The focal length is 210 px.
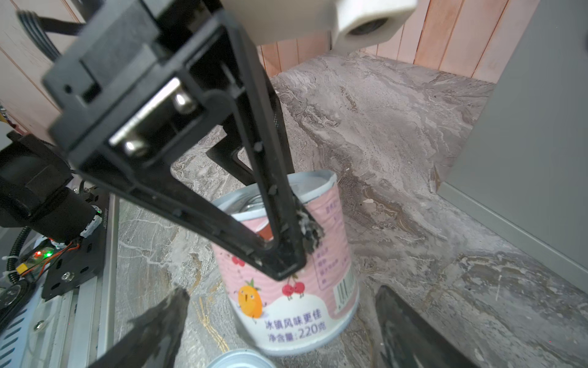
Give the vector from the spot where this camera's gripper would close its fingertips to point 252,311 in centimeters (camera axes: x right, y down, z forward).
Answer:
(-1.0, 0.1, -0.9)

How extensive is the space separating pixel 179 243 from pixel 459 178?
0.35 m

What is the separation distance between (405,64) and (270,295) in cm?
61.7

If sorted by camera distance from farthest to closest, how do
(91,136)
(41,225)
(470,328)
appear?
(41,225)
(470,328)
(91,136)

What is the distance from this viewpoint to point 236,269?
0.278 feet

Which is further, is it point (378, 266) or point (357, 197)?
point (357, 197)

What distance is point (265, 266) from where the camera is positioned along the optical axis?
0.08 meters

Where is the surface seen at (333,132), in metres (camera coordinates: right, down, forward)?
(0.101, -0.084, 0.386)

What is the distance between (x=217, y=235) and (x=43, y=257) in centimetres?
38.1

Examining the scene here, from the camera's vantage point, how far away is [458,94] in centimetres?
39.0

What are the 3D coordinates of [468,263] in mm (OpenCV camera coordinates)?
(189, 78, 205)

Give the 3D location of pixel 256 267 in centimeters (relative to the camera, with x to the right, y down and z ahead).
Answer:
(-0.9, 3.1, 7.7)

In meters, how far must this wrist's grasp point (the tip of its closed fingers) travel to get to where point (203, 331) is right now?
0.17

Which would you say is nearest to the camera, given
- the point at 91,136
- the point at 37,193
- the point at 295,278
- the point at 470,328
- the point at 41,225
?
the point at 91,136

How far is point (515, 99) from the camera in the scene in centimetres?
16.2

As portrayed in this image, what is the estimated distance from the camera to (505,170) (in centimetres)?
18.7

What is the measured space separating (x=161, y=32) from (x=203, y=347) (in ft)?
0.79

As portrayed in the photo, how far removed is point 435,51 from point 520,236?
46.2 cm

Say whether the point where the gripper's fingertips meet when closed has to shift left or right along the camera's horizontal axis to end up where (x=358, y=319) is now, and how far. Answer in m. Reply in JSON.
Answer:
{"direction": "right", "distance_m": 0.075}

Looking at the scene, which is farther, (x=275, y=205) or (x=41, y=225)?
(x=41, y=225)

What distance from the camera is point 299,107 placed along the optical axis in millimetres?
468

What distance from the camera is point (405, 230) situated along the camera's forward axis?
23.8 centimetres

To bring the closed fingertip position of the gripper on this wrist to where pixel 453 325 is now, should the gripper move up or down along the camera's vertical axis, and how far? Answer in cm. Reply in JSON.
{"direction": "down", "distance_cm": 6.7}

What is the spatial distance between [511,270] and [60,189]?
1.727ft

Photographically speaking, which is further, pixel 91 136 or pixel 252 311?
pixel 252 311

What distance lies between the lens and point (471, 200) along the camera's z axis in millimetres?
226

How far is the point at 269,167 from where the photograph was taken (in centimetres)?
6.7
